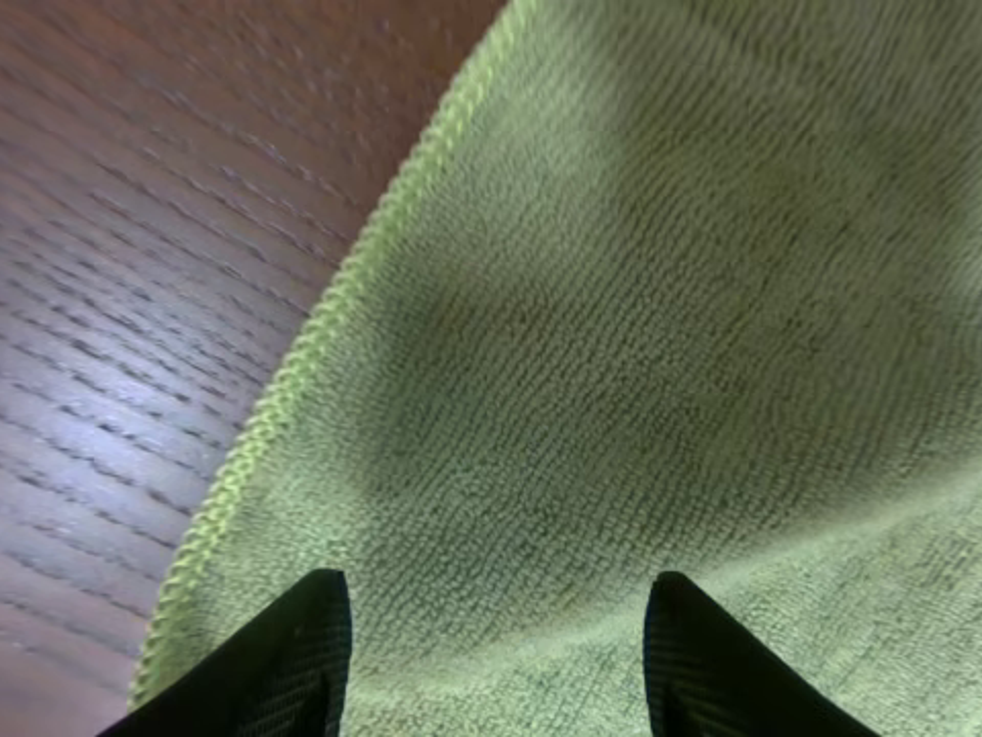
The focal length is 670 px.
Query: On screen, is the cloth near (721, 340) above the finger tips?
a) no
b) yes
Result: b
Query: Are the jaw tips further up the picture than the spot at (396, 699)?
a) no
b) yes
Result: b
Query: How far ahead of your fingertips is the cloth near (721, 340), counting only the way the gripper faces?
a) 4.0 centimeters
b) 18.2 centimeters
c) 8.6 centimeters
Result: a
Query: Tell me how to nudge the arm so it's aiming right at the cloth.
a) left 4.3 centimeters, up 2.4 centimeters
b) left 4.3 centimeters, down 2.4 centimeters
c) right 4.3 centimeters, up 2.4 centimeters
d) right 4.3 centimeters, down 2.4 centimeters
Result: c
